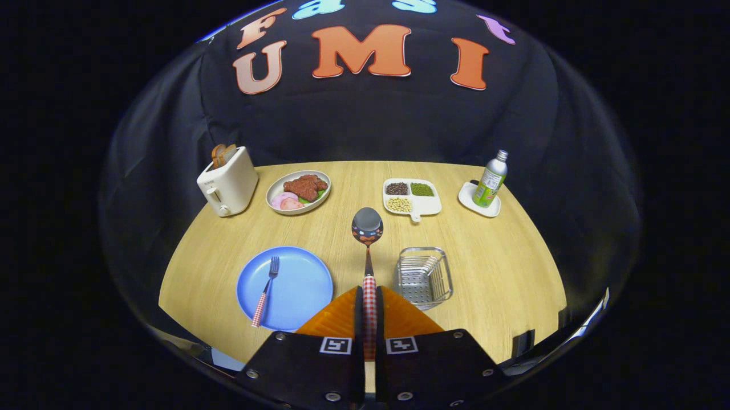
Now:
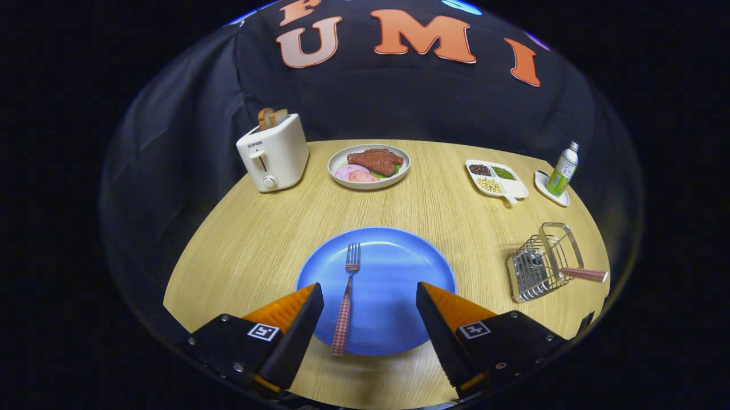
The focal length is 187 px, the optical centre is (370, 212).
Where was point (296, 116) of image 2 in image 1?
[244, 149]
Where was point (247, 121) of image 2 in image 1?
[212, 144]
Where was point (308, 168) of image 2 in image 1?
[255, 194]
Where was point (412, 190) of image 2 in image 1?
[328, 213]
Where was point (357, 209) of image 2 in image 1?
[283, 230]
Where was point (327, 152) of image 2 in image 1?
[272, 179]
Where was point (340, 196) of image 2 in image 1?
[273, 220]
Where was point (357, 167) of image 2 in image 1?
[289, 194]
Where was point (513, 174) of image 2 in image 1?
[433, 189]
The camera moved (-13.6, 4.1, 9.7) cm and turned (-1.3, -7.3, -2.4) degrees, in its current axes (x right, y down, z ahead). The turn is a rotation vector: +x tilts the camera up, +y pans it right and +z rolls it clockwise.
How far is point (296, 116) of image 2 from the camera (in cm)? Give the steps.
Same point in image 1: (244, 149)
Lens distortion: too large to triangulate
Estimated depth ≈ 40.1 cm
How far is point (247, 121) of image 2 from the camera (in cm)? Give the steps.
Same point in image 1: (212, 144)
Lens distortion: too large to triangulate
Estimated depth ≈ 65.6 cm
